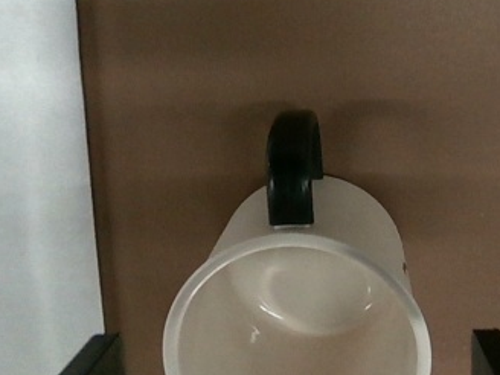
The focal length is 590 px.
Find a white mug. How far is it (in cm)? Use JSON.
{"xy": [296, 340], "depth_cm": 29.0}
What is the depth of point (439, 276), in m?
0.29
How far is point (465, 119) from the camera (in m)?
0.27
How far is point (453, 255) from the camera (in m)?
0.29
